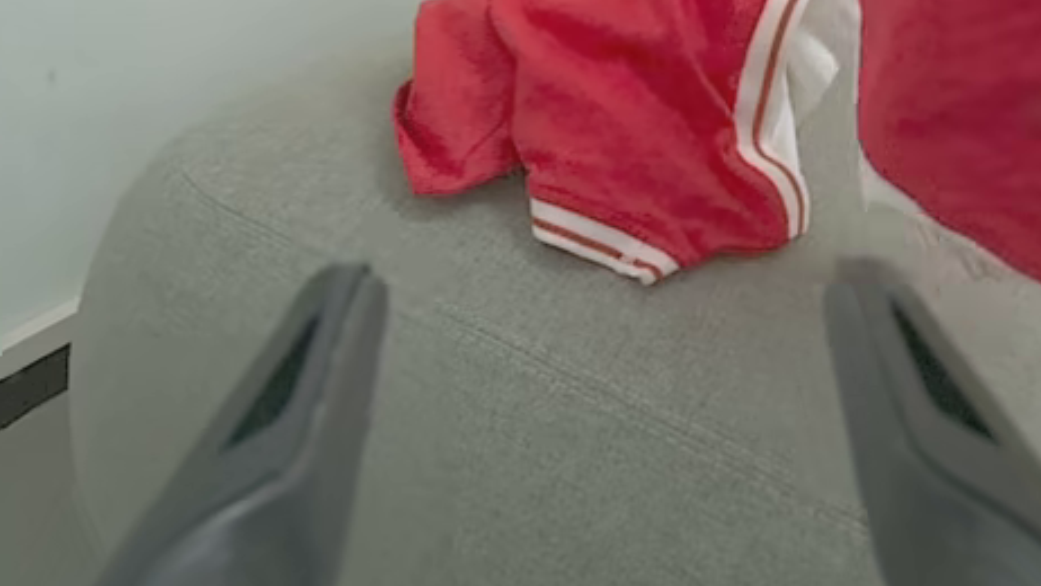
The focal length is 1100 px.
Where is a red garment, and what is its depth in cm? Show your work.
Location: (604, 64)
Opposite edges: (416, 29), (794, 123)
Span in the image = √((794 - 416)² + (123 - 29)²) = 390 px
Physical span ≈ 16.9 cm
Distance = focal length × physical span / span in the image = 1100 × 16.9 / 390 = 47.7 cm
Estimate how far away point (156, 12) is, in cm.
73.9
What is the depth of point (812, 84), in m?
0.47
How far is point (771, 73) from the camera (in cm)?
45.3
